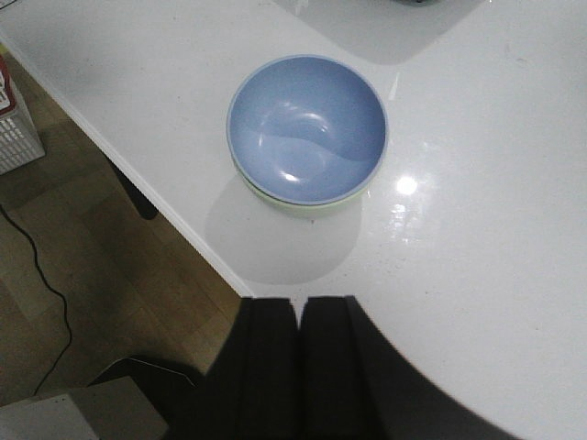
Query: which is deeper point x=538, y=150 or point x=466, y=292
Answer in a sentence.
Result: My answer is point x=538, y=150.
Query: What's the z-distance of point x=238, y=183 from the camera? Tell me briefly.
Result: Depth: 0.435 m.
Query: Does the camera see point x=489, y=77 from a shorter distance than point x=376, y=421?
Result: no
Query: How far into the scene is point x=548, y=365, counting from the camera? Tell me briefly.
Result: About 0.351 m.
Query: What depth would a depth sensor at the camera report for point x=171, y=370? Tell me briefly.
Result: Somewhere near 1.090 m.
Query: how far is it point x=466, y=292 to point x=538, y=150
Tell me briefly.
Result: Looks like 0.173 m.
